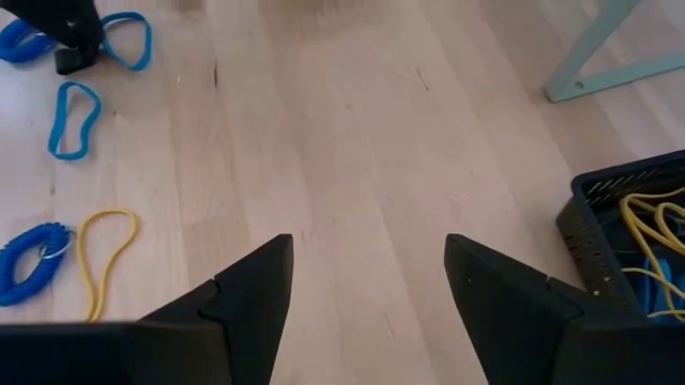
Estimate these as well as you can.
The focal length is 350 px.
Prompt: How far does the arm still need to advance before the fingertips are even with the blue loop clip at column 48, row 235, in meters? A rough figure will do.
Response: 0.12

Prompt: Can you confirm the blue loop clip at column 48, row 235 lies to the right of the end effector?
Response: Nope.

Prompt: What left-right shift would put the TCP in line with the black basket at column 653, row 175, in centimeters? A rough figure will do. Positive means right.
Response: +18

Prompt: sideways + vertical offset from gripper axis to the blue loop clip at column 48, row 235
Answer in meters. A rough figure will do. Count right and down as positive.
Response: (-0.22, +0.06)

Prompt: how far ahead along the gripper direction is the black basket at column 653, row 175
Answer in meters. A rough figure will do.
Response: 0.10

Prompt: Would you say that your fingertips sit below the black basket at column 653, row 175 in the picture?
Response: Yep.

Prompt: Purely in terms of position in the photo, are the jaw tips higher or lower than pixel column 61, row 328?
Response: Higher.

